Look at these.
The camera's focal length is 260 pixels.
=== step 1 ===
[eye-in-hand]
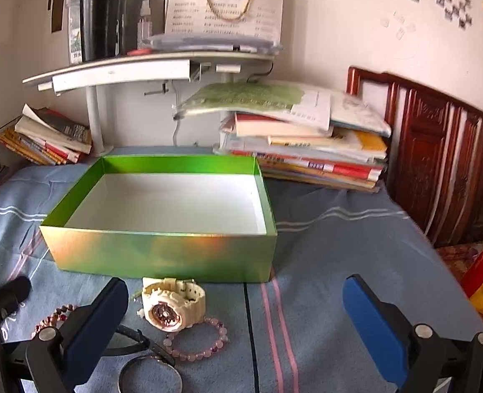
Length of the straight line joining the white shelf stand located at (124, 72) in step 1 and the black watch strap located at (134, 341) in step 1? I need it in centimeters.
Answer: Approximately 35.8 centimetres
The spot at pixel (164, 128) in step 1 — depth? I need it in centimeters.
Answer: Approximately 66.7 centimetres
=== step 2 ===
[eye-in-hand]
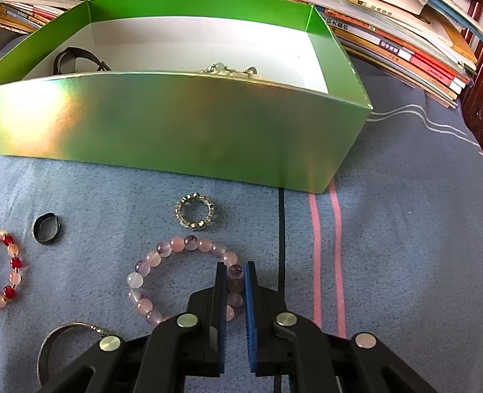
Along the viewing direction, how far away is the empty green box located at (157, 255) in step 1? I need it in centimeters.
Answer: Approximately 25.7 centimetres
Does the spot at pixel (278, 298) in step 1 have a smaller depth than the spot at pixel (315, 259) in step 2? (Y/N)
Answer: N
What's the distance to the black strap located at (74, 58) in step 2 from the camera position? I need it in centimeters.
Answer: Approximately 21.1 centimetres
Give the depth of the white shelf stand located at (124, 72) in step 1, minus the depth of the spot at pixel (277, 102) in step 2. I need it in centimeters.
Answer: 21.8 centimetres
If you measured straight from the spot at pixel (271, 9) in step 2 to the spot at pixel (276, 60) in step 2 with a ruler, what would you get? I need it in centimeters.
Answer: Approximately 6.3 centimetres
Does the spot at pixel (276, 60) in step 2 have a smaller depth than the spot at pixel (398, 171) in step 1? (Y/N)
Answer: Y
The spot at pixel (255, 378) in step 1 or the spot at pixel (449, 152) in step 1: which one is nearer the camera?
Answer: The spot at pixel (255, 378) in step 1
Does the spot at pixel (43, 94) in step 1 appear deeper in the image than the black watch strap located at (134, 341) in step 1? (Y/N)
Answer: Y
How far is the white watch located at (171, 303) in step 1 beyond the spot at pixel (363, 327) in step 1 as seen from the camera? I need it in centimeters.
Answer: Approximately 12.5 centimetres
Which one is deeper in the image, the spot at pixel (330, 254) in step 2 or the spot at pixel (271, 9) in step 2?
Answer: The spot at pixel (271, 9) in step 2
